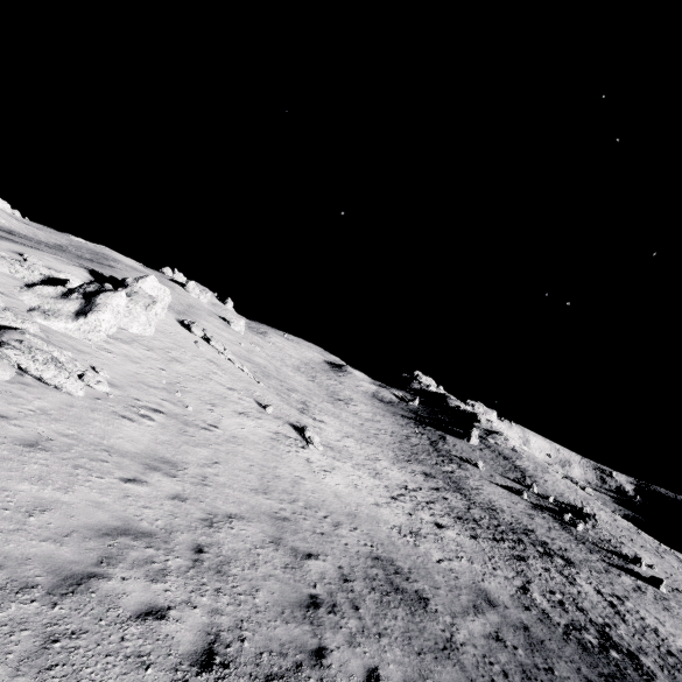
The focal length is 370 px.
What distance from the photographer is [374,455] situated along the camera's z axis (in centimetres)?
3561

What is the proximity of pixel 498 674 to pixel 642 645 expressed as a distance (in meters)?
14.7

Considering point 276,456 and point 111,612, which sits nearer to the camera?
point 111,612

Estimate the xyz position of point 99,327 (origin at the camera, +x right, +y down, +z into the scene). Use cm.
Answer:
(-1008, -50, 1595)

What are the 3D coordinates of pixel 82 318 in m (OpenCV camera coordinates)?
(-10.53, -0.82, 15.57)

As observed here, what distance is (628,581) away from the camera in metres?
30.1

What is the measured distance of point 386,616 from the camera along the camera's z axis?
932 cm

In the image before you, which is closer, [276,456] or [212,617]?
[212,617]

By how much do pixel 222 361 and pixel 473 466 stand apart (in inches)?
1847

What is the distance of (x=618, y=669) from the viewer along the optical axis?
13.2 meters

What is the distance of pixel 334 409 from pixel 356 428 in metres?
6.39

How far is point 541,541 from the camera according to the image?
30.8m

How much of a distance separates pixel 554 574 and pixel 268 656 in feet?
80.4

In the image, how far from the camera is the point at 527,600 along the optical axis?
1641 centimetres

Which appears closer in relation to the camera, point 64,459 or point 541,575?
point 64,459

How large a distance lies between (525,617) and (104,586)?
1587 centimetres

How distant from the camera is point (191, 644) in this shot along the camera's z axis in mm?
5335

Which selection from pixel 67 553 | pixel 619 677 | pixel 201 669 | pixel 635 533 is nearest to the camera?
pixel 201 669

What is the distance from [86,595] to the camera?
5.17m

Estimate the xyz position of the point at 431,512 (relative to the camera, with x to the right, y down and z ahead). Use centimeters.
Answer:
(616, 1170, 2469)

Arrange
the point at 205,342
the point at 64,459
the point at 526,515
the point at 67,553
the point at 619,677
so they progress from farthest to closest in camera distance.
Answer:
the point at 526,515 > the point at 205,342 > the point at 619,677 > the point at 64,459 > the point at 67,553

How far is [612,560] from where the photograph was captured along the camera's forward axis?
36.4 meters

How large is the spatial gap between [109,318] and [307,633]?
47.3ft
